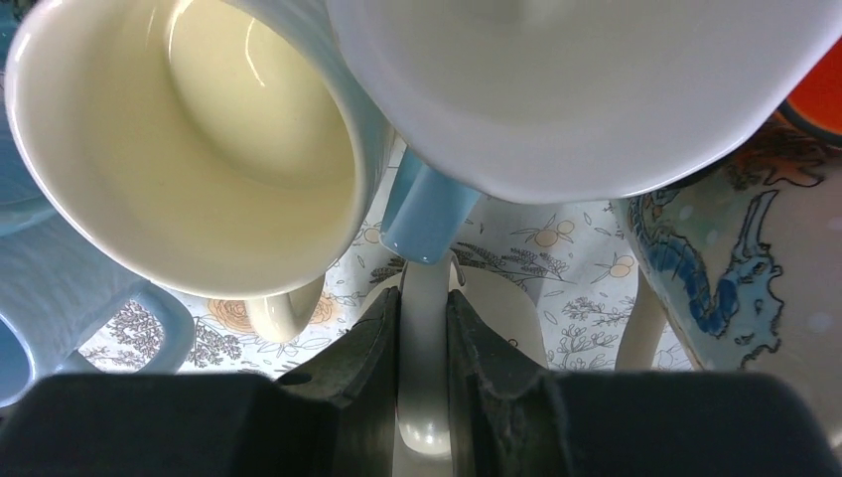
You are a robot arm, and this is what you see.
After img = np.fliplr(img), which side of the light blue mug at (69, 287) is the cream mug at (206, 151) on, left or right? Answer in JSON. Answer: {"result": "left"}
Would moving the gripper rightward in the image take it from the light blue mug at (69, 287) toward the cream mug at (206, 151)? Answer in JSON. Answer: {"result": "yes"}
Treating the picture as a map oriented with north at the top, which is further south: the cream mug at (206, 151) or the light blue mug at (69, 287)? Answer in JSON. Answer: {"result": "the light blue mug"}
